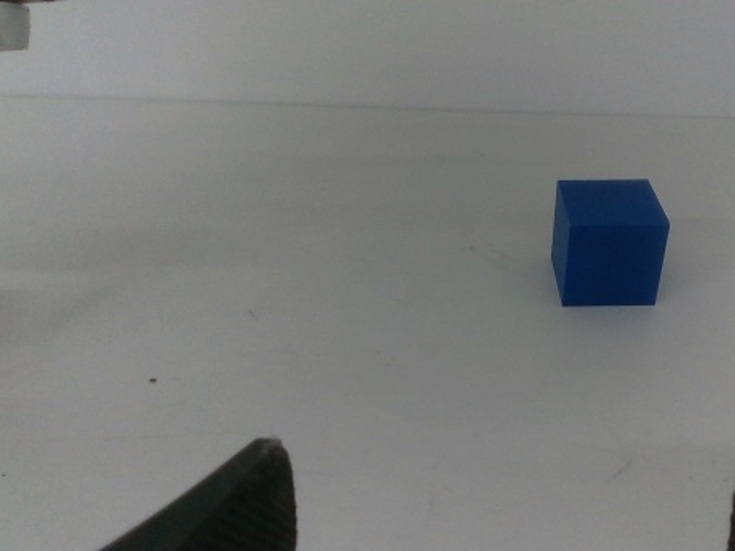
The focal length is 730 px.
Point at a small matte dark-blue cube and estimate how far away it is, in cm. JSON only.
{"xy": [610, 216], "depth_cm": 37.6}
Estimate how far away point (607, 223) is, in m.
0.37
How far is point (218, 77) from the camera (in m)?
0.62
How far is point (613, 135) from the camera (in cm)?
58.7
